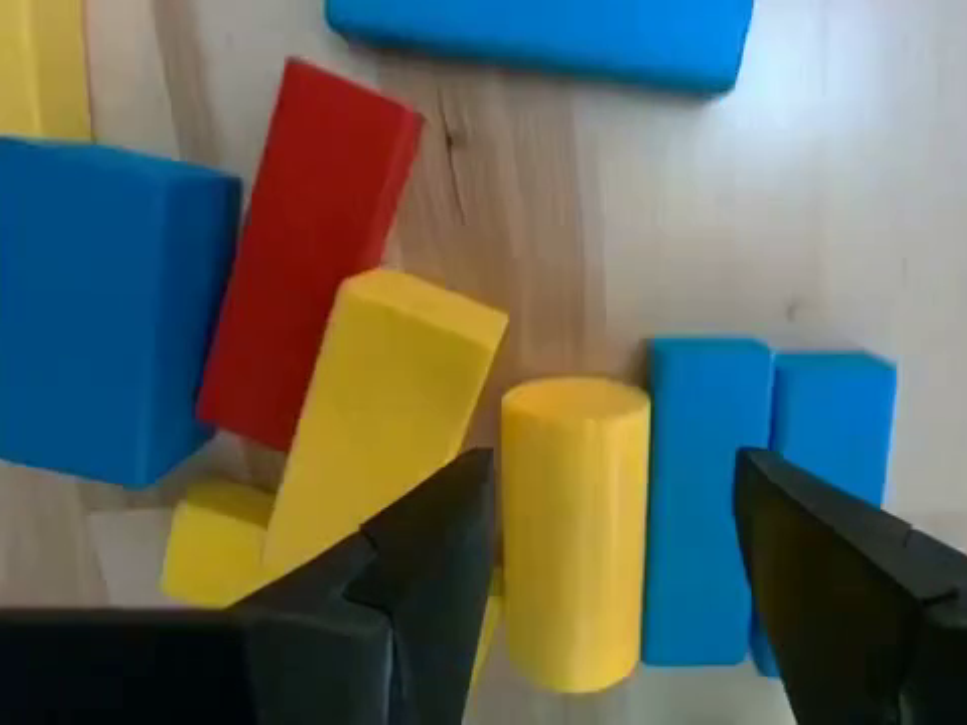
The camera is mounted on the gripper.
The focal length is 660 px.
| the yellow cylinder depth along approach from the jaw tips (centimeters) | 1.2 |
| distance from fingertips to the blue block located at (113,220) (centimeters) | 9.6 |
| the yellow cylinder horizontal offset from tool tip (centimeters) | left by 0.6 |
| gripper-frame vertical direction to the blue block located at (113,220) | up |
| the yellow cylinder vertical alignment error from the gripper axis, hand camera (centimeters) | up by 0.4 |
